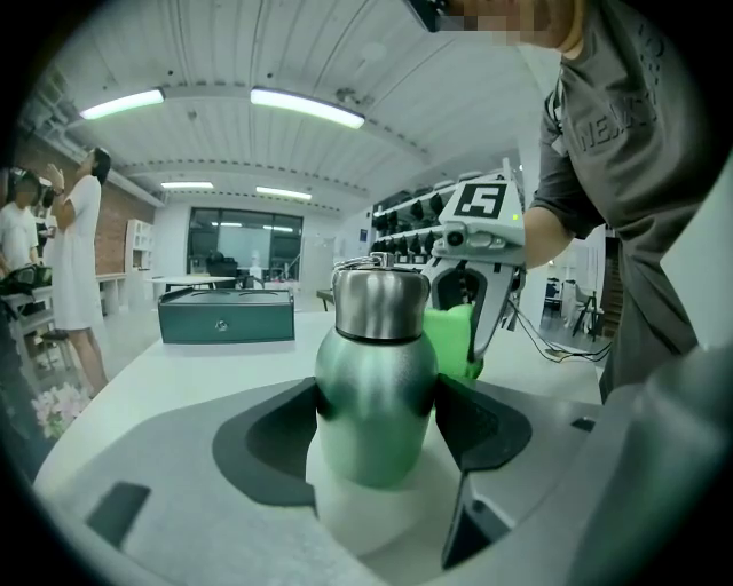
Along the viewing direction, how far away is the green metal flask at (375,395)? (in inches) Just the number.
3.4

The cloth at (457,340) closer than the surface at (356,442)? Reply YES or NO.
NO

Which is closer to where the photo was taken from, the surface at (260,260) or the surface at (489,365)?
surface at (489,365)

Estimate the distance that separates the green metal flask at (375,395) and the cloth at (457,340). (in inches) Just the number.
3.0

